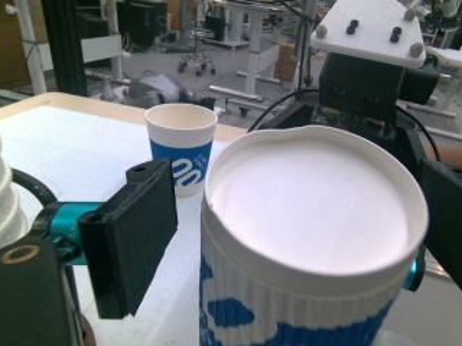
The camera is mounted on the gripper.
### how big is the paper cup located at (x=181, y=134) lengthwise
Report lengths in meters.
0.110 meters

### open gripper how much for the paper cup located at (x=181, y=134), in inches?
2.4 inches

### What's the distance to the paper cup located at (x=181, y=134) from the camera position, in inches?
12.7 inches

